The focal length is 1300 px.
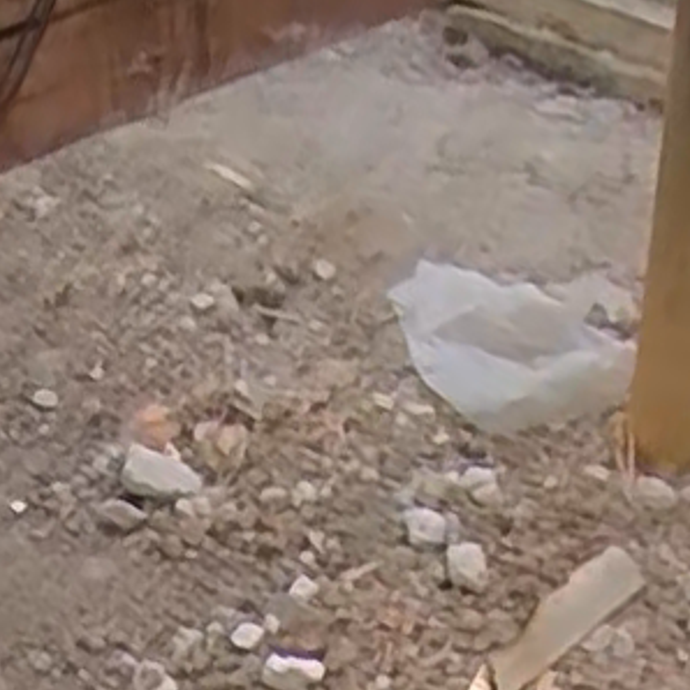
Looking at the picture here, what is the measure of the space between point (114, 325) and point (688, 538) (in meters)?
0.415

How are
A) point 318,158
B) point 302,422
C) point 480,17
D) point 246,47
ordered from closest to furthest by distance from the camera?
point 246,47 < point 302,422 < point 318,158 < point 480,17

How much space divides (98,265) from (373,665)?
16.60 inches

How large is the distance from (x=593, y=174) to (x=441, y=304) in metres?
0.246

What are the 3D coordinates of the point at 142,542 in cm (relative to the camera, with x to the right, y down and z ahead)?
(-11.8, 11.5, 74.1)

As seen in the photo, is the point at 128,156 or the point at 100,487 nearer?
the point at 100,487

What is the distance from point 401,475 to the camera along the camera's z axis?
32.14 inches

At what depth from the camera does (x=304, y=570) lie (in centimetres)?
73.8

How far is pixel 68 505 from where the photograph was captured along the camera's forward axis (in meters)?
0.764

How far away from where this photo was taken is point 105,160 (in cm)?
107.8

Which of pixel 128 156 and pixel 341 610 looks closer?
pixel 341 610

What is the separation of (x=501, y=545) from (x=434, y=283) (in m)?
0.254

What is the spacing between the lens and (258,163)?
3.598ft

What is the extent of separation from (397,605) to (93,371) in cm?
28.9

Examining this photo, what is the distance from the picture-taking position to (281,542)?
753mm

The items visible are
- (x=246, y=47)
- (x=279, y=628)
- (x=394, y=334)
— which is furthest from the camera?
(x=394, y=334)

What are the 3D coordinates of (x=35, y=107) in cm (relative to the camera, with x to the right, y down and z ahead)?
(-6.8, -5.3, 28.3)

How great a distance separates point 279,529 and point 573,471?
19.5cm

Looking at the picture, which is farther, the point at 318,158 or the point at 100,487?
the point at 318,158

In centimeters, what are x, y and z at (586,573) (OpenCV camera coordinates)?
(13.5, 12.9, 74.5)

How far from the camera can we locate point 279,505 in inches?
30.37

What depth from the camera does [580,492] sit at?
809mm

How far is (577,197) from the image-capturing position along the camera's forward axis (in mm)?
1089
